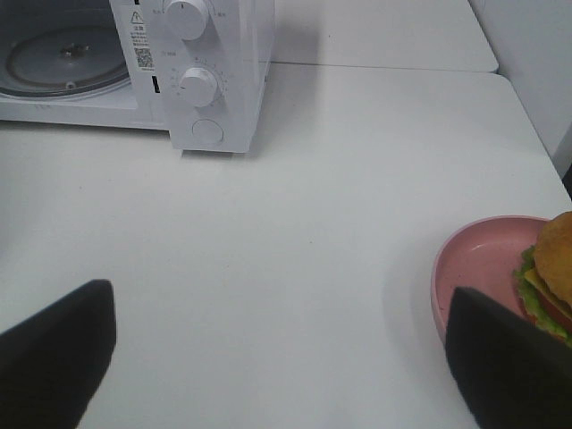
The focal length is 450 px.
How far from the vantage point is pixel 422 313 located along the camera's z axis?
15.40 inches

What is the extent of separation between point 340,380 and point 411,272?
0.408 ft

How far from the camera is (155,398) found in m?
0.351

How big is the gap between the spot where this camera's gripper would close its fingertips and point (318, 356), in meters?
0.270

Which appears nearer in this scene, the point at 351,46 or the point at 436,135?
the point at 436,135

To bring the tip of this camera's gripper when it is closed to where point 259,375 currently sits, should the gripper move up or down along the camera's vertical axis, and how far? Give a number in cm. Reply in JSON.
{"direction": "down", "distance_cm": 10.3}

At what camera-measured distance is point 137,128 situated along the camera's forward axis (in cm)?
53.7

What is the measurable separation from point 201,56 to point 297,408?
328 mm

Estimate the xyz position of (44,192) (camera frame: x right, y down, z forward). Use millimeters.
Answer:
(-279, -7, 520)

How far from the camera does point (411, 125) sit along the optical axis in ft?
1.868

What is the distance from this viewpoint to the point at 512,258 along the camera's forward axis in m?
0.429

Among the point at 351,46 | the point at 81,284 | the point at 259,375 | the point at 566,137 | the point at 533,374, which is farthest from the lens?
the point at 351,46

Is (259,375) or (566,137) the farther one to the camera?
(566,137)

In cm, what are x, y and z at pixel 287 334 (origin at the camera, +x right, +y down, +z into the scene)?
(0.1, 11.7, 38.3)

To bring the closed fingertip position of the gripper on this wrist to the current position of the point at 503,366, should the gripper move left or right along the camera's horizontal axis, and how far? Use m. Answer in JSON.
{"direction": "right", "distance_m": 0.044}

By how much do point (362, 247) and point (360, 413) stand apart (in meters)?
0.156

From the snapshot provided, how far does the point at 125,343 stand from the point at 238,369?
0.332 ft

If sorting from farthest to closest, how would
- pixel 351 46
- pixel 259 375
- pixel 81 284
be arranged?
pixel 351 46
pixel 81 284
pixel 259 375

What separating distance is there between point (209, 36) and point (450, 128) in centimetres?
31.8

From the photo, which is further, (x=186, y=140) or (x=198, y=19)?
(x=186, y=140)

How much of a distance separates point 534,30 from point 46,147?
655 millimetres

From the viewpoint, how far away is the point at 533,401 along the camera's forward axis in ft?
0.301

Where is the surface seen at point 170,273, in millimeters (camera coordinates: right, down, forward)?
(-112, 72, 433)

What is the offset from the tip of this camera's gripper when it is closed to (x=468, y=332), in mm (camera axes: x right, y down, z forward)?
(42, -4, 1)

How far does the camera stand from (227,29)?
16.57 inches

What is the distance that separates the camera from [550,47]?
558mm

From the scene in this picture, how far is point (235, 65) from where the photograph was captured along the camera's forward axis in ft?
1.466
